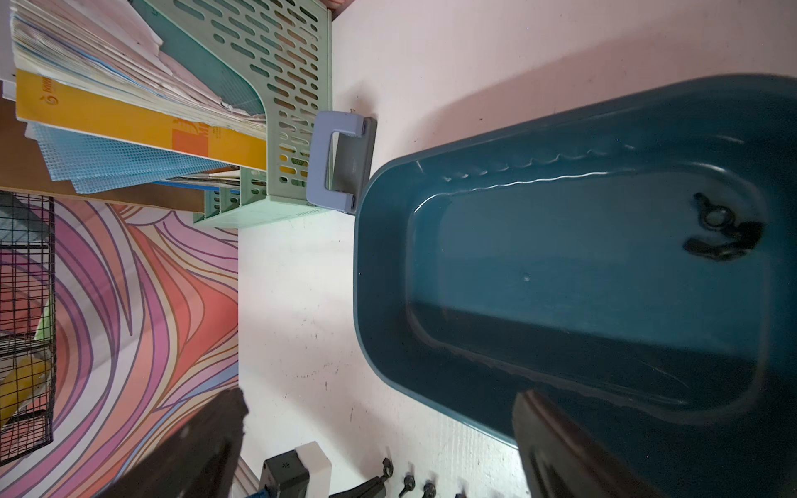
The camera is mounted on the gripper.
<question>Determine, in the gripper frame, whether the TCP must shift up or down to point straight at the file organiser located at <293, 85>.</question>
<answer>Up.</answer>
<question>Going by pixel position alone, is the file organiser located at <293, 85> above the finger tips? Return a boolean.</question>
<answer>True.</answer>
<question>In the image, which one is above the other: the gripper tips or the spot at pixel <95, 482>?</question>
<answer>The gripper tips.</answer>
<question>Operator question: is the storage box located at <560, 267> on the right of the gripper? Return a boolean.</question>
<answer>True</answer>
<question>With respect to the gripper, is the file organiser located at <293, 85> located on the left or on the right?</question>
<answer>Left.</answer>
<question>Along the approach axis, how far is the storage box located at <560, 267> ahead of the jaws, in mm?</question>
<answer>~109 mm.</answer>
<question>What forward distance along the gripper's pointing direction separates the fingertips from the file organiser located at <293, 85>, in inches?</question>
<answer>~13.0 in.</answer>
